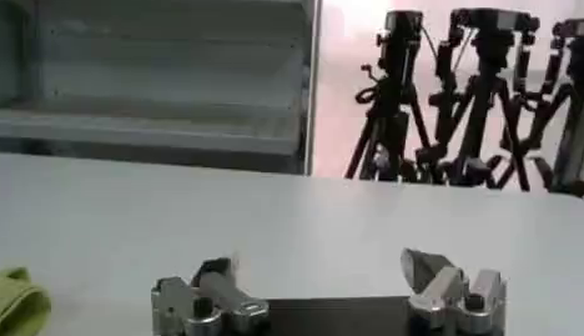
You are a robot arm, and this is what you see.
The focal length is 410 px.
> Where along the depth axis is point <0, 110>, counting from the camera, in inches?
46.5 inches
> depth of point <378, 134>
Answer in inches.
42.9 inches
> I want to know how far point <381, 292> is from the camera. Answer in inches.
13.0 inches
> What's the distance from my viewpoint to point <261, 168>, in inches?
54.3 inches
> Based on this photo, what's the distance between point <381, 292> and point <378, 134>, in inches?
31.5 inches
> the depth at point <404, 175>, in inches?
42.9 inches
